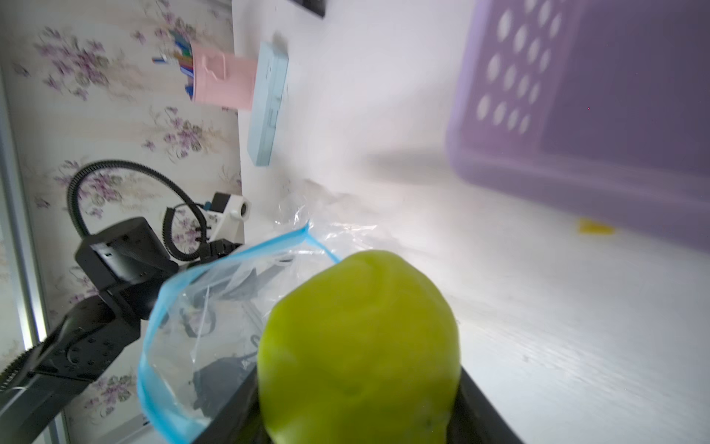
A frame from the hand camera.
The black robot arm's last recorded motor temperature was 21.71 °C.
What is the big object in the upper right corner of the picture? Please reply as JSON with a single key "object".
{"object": "basket"}

In the robot's wrist image, does the tool tip move up or down to aim at the purple perforated basket near <577, 116>?
up

What's the horizontal offset of the purple perforated basket near <577, 116> from the tool tip in this view? (in cm) Roughly is fine. Digits only. Use signs: + is right.
12

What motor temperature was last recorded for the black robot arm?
21.71 °C

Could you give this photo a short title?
Robot Workspace on a White Table

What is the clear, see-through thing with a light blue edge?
A plastic bag

